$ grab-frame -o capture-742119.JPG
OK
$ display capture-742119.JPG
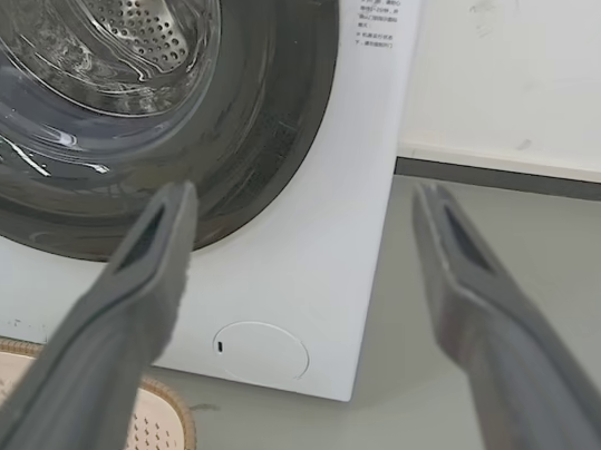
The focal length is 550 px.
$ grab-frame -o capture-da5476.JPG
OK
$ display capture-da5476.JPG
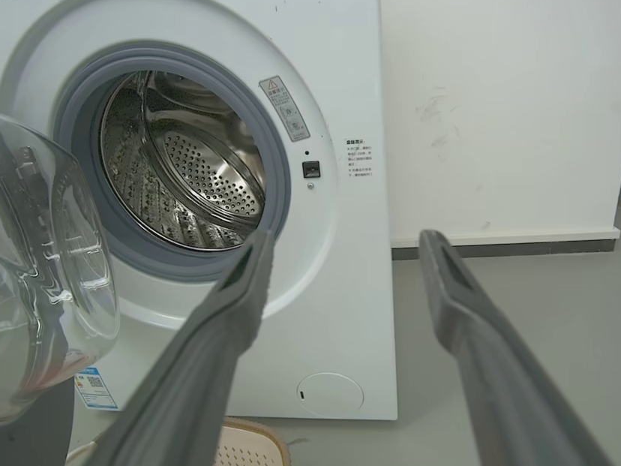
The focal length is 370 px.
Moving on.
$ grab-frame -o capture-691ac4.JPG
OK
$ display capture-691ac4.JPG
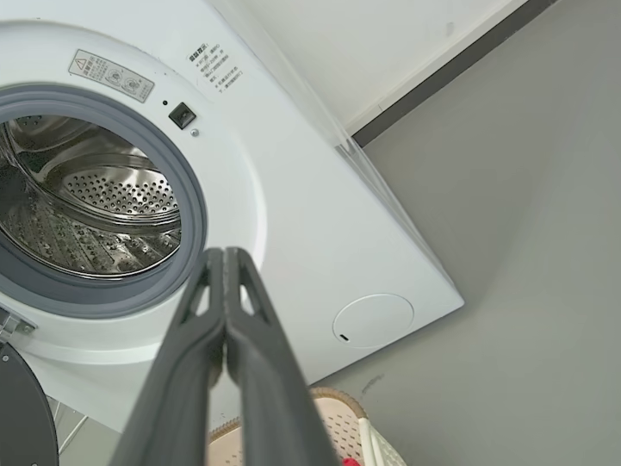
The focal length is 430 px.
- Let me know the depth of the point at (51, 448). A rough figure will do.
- It's roughly 53 cm from the lens.
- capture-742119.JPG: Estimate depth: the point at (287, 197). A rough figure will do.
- 52 cm.
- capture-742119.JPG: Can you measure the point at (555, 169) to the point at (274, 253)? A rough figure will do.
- Around 76 cm, point to point.
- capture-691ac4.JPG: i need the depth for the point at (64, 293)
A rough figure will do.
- The camera is 57 cm from the point at (64, 293).
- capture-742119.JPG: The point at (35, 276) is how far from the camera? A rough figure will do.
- I'd say 65 cm.
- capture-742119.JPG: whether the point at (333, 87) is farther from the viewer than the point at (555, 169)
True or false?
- False
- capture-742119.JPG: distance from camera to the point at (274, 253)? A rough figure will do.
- 57 cm or so.
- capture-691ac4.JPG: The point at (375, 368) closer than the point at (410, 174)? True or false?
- True
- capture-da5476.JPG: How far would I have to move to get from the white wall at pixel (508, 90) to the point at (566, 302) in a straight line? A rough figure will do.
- About 56 cm.
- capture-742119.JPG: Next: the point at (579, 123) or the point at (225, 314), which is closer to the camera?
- The point at (225, 314).
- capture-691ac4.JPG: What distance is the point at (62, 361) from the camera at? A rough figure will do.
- 60 cm.
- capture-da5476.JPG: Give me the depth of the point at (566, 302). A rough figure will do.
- About 88 cm from the camera.
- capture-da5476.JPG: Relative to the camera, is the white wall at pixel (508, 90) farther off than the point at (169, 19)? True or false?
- True
